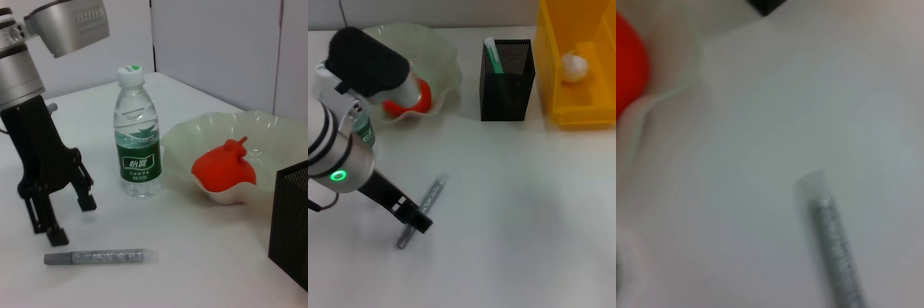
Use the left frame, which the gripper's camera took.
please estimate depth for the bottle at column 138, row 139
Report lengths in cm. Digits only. 49.4
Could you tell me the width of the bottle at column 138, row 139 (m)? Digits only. 0.058
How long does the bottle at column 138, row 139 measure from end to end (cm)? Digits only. 18.0
